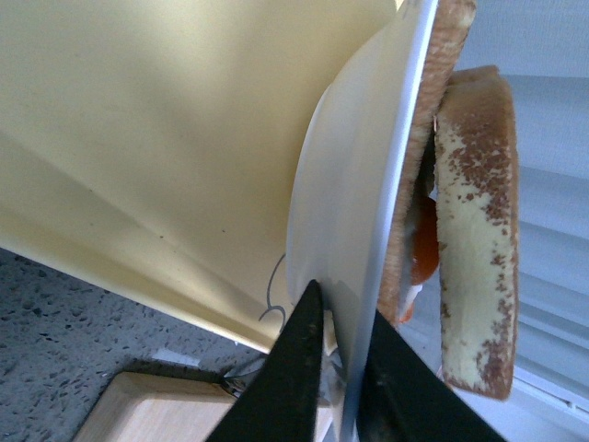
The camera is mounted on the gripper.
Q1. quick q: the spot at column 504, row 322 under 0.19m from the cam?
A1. yes

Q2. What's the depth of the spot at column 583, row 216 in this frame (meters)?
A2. 0.372m

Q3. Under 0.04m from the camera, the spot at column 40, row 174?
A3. no

